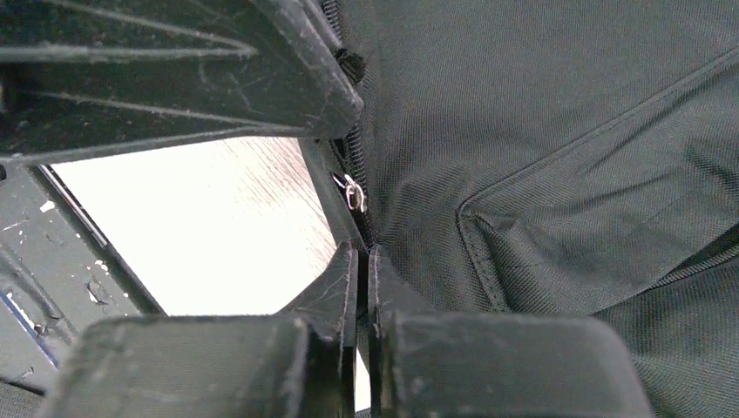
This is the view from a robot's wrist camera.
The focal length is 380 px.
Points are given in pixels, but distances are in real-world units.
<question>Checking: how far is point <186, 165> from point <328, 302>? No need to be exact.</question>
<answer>roughly 22 cm</answer>
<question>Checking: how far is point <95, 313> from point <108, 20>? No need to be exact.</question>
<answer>roughly 26 cm</answer>
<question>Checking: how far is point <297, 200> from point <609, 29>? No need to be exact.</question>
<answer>roughly 23 cm</answer>
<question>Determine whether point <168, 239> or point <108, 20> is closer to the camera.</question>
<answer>point <108, 20></answer>
